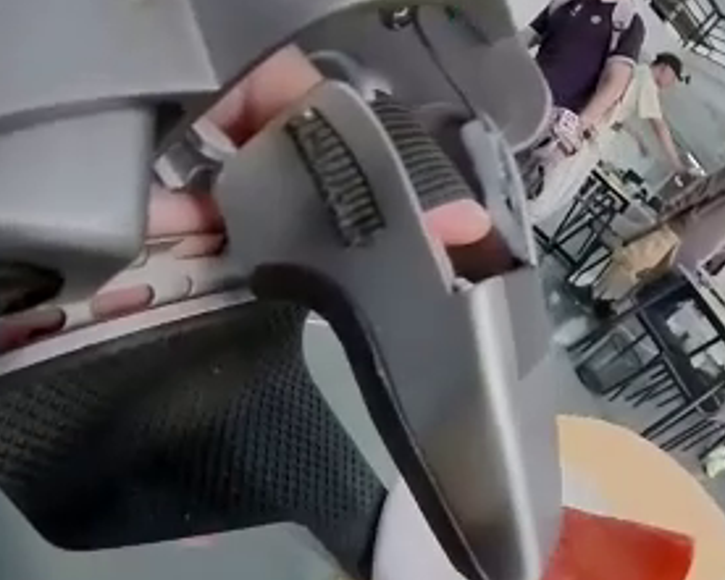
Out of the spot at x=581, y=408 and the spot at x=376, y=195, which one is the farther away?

spot at x=581, y=408

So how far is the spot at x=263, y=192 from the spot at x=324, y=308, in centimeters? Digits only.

2.7

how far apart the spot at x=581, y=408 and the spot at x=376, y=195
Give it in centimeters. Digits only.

194.4

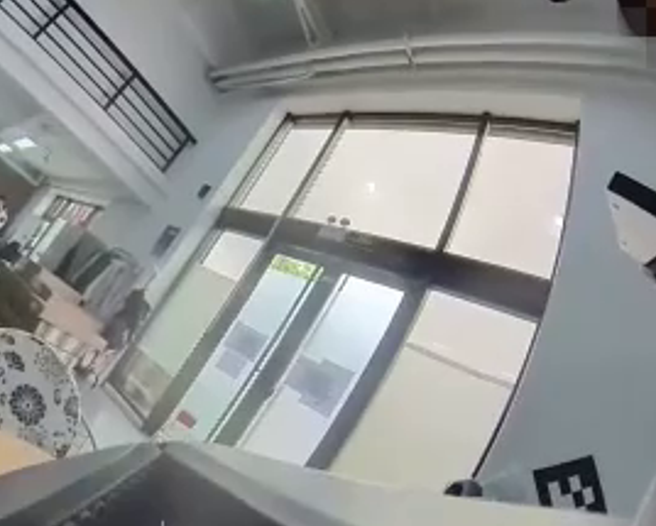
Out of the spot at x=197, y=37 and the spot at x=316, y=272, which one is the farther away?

spot at x=197, y=37

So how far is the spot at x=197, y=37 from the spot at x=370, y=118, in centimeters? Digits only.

254.5

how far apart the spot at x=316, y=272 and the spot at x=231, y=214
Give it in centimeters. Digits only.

127.9

